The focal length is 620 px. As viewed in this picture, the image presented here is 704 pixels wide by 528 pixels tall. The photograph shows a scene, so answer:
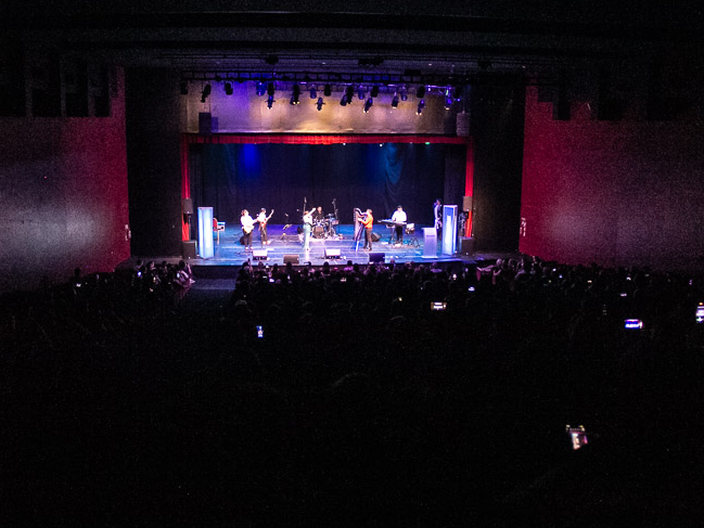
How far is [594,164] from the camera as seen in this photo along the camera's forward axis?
1537 centimetres

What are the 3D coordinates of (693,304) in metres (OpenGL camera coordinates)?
(4.76, -0.56, -8.86)

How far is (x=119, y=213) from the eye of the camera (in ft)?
54.5

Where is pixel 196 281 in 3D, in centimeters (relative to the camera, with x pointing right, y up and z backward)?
(-407, -45, -1604)

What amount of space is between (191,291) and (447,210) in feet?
26.0

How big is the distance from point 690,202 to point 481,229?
23.7ft

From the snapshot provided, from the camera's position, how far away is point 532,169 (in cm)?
1866

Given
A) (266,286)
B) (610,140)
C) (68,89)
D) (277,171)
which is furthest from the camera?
(277,171)

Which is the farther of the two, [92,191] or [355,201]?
[355,201]

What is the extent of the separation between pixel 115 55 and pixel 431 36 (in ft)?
24.2

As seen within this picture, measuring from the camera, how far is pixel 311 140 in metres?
18.3

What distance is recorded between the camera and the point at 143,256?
17581mm

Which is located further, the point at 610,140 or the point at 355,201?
the point at 355,201

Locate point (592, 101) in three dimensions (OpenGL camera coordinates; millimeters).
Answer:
(5484, 3714, -14335)

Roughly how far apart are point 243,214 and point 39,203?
716 cm

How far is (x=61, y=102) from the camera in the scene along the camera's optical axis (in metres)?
10.9

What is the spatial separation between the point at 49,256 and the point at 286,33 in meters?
6.46

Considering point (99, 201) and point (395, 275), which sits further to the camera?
point (99, 201)

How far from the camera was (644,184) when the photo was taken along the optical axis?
44.8 ft

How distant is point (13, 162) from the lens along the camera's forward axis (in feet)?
35.7

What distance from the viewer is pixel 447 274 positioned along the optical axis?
11.4m

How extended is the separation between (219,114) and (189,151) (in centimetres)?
143

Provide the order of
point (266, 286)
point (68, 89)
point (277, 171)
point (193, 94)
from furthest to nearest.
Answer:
point (277, 171) → point (193, 94) → point (68, 89) → point (266, 286)
